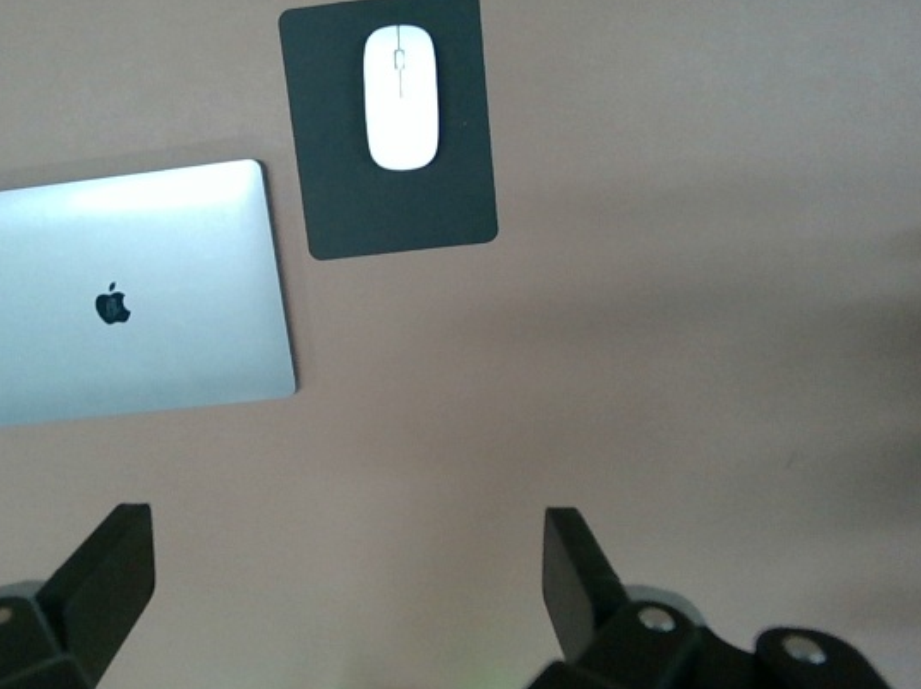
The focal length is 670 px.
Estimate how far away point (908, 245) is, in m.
0.570
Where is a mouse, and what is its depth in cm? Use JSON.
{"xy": [402, 64], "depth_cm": 52.8}
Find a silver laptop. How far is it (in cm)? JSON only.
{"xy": [115, 295], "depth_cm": 58.9}
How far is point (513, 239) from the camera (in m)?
0.576
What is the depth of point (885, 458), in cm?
61.1
